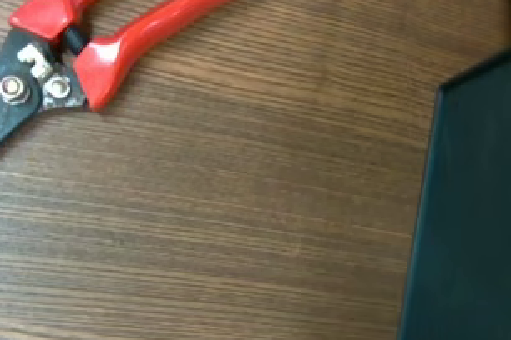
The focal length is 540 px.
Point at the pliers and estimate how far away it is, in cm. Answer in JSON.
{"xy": [37, 85], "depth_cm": 22.6}
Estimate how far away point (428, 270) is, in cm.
25.8
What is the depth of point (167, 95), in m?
0.247
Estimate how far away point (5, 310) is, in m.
0.234
